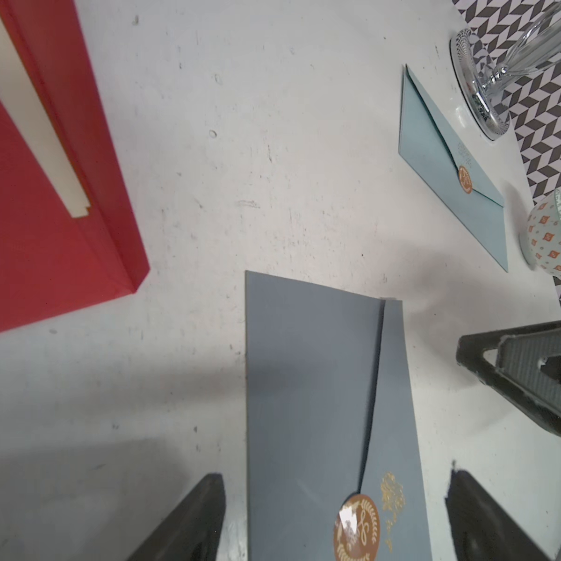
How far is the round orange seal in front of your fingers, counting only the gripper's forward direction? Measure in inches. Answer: 1.0 in
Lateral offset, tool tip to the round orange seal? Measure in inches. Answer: 0.6 in to the right
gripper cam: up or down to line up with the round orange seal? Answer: down
